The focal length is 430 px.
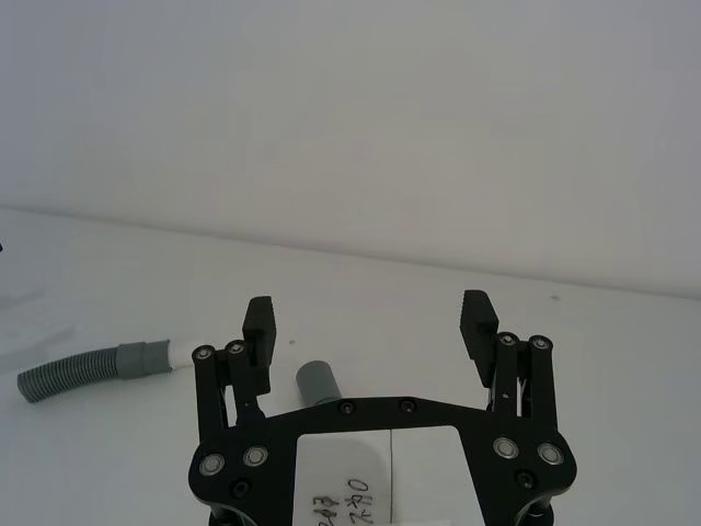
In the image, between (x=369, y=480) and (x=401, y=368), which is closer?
(x=369, y=480)

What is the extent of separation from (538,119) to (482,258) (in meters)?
0.17

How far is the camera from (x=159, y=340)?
1.334 ft

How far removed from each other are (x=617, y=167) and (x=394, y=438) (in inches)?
17.60

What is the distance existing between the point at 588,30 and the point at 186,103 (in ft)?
1.41

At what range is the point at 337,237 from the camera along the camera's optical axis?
572mm

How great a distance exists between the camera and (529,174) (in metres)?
0.47

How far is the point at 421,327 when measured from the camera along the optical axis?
416 millimetres

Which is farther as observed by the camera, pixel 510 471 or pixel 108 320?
pixel 108 320

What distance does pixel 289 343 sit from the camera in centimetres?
40.0

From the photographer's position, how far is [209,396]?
0.14m

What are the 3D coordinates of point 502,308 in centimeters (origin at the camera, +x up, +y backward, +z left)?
(-4.6, -43.9, -15.7)

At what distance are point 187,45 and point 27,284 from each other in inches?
12.60

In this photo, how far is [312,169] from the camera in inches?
20.88

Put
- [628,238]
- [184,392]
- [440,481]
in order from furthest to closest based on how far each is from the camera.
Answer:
[628,238]
[184,392]
[440,481]

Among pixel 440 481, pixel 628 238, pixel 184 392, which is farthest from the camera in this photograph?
pixel 628 238

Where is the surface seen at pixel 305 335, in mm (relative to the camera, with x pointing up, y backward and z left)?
(-68, -407, 40)

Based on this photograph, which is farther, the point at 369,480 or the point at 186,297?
the point at 186,297

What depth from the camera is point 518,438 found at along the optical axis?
113 mm

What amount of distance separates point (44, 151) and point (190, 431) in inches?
19.59

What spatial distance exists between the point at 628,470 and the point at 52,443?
1.393ft

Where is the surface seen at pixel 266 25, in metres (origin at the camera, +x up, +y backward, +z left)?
(0.250, -0.451, 0.085)

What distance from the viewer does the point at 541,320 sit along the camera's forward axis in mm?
426
